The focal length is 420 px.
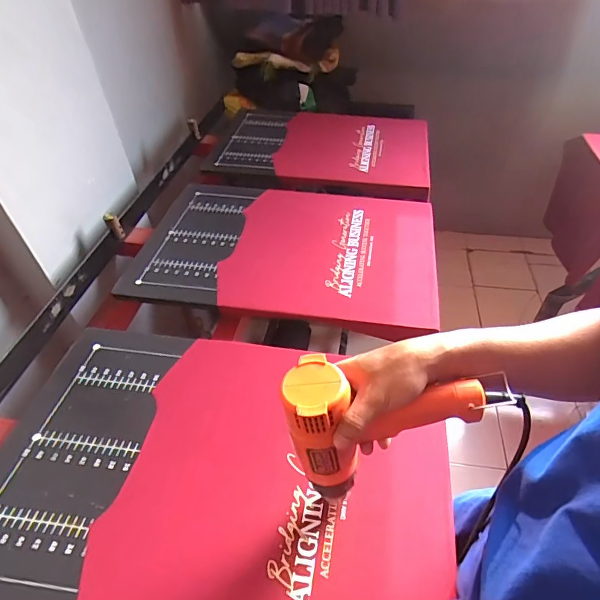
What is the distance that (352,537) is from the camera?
0.486 m

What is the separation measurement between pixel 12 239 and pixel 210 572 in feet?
2.098

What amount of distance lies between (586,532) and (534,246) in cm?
242.8

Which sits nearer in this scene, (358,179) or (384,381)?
(384,381)

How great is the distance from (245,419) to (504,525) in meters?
0.375

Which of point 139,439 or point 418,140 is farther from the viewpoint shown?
point 418,140

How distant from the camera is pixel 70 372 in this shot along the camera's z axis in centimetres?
67.8

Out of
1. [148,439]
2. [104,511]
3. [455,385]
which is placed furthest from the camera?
[148,439]

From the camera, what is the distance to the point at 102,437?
0.596 m

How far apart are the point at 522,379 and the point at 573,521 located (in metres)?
0.146

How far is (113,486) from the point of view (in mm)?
544

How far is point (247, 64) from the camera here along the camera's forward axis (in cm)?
154.5

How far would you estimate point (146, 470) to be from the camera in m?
0.558

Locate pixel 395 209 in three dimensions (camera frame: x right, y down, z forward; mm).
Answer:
(234, -218, 1002)

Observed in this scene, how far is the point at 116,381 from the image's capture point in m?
0.658

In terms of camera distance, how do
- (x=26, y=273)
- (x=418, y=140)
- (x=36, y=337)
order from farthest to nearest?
(x=418, y=140)
(x=26, y=273)
(x=36, y=337)

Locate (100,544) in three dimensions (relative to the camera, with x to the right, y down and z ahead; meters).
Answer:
(-0.228, 0.283, 0.495)

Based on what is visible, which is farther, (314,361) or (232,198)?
(232,198)

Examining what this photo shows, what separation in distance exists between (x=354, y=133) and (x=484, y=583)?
1231 millimetres

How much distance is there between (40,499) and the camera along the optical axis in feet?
1.766

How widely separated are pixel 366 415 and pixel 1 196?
2.266ft

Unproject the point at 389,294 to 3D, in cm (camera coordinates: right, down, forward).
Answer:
(17.4, -1.0, 78.9)

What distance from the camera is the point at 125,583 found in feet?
1.519
